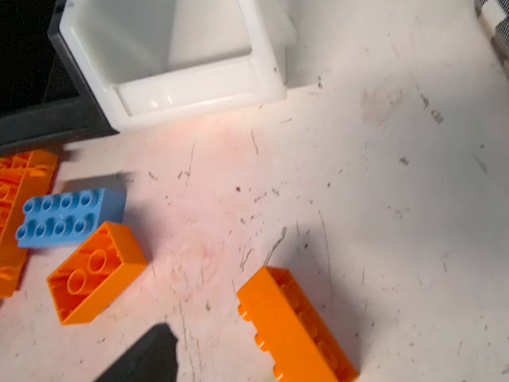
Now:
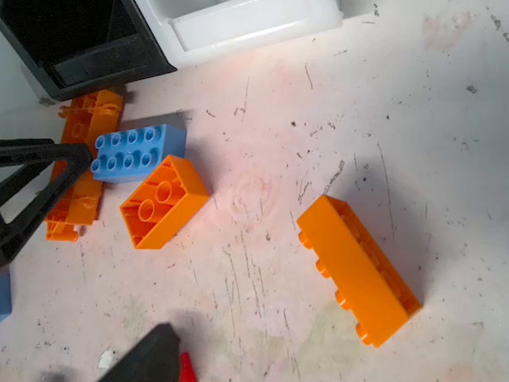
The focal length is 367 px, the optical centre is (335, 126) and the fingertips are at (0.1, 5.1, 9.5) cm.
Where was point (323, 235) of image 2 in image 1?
[262, 307]
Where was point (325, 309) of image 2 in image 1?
out of view
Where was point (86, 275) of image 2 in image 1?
out of view
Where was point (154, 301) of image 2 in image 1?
out of view
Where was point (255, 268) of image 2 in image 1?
[193, 340]
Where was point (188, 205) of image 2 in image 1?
[124, 275]
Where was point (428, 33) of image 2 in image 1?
[366, 107]
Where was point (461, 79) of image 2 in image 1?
[395, 151]
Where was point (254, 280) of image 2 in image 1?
[191, 353]
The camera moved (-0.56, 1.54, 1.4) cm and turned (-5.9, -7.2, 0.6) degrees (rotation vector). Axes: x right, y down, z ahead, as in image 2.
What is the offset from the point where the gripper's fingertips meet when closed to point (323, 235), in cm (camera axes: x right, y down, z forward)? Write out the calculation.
In image 1: (262, 307)
Lens distortion: small, but non-square pixels can throw off triangulation
Depth: about 17.4 cm
Right of the camera: about -0.6 cm
Down from the camera: about 4.8 cm
Offset = (right, down, depth) - fingertips = (-0.6, 4.8, 17.4) - (0.1, 5.1, 9.5) = (-0.7, -0.3, 7.9) cm
Between the fingers? no
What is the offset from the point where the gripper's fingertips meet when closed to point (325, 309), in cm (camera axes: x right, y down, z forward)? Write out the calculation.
In image 1: out of view, so can't triangulate
Depth: about 19.6 cm
Right of the camera: about -0.5 cm
Down from the camera: about 9.1 cm
Offset = (right, down, depth) - fingertips = (-0.5, 9.1, 19.6) - (0.1, 5.1, 9.5) = (-0.6, 4.0, 10.1) cm
Between the fingers? no
